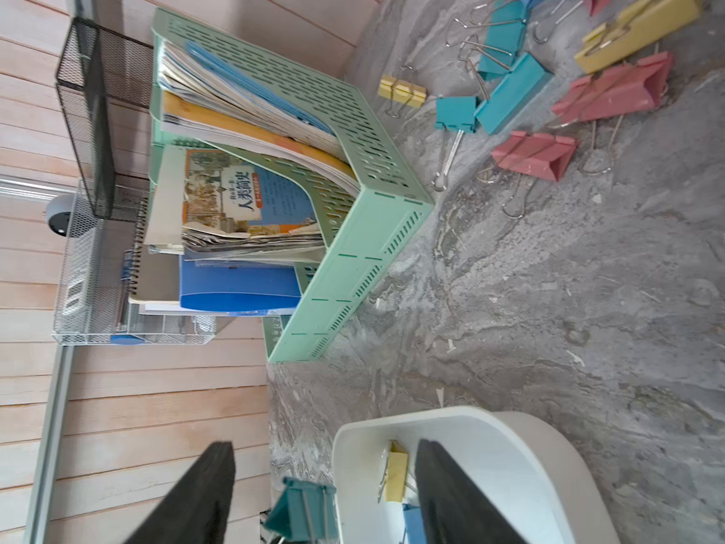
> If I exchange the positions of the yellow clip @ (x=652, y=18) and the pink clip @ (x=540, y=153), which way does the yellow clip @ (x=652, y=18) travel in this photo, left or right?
Left
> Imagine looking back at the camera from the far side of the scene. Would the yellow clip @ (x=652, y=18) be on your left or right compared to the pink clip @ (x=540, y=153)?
Left
